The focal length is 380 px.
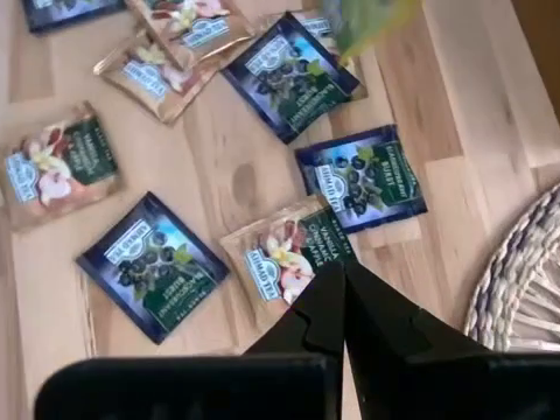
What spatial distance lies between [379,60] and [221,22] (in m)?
0.116

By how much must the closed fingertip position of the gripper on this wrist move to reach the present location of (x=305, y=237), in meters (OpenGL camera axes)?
(-0.003, 0.001, -0.137)

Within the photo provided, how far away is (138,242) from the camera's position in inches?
9.88

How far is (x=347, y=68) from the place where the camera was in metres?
0.266

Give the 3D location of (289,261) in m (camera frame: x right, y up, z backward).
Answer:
(0.007, -0.033, -0.243)

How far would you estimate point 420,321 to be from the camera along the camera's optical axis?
0.219 feet

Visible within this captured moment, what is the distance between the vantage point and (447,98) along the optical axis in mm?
261

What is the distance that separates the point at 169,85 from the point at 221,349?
179 millimetres

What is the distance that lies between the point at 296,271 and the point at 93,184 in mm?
145

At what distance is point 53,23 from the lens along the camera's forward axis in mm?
279

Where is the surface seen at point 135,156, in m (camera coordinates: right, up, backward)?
(-0.097, 0.036, -0.264)

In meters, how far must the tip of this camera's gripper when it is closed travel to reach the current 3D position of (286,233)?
0.139

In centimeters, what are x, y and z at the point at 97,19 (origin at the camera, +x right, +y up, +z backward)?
(-13.1, 13.7, -28.1)

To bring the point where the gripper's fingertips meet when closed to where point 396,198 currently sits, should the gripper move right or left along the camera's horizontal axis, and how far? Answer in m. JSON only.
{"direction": "right", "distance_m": 0.058}

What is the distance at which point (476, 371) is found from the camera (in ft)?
0.117

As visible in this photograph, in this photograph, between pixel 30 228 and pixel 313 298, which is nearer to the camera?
pixel 313 298

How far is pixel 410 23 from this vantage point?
271 mm

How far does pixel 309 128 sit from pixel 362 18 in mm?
95

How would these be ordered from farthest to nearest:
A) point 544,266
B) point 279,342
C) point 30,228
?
point 30,228
point 544,266
point 279,342

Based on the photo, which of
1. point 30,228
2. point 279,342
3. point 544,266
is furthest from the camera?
point 30,228

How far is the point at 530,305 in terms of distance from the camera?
0.761ft

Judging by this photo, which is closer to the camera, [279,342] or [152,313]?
[279,342]

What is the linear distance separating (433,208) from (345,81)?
105 mm

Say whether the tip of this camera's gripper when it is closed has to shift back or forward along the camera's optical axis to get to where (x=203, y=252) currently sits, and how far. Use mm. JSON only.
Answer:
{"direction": "forward", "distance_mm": 141}

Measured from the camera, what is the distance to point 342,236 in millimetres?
243

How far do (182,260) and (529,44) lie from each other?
292mm
